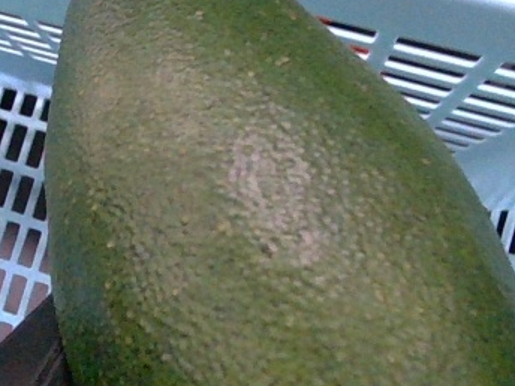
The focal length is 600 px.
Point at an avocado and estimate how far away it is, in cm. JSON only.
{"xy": [286, 296], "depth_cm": 5.8}
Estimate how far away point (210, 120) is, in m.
0.066
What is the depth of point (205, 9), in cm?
7.7
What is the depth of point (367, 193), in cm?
6.4
